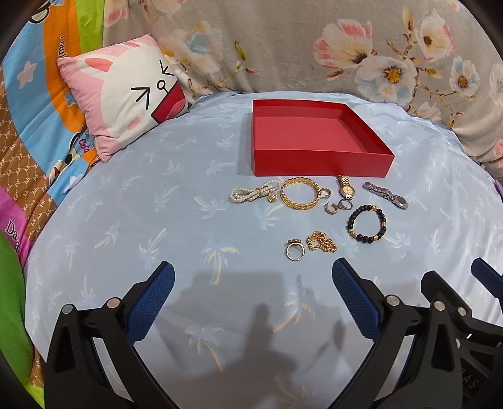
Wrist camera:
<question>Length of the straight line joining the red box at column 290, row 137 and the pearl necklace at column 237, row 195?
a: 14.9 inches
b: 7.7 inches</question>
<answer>b</answer>
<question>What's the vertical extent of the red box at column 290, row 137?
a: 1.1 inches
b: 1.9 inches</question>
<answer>b</answer>
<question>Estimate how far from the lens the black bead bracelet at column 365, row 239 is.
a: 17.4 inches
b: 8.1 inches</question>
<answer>b</answer>
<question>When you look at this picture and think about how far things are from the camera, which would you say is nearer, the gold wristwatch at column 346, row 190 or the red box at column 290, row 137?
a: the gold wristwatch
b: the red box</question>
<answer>a</answer>
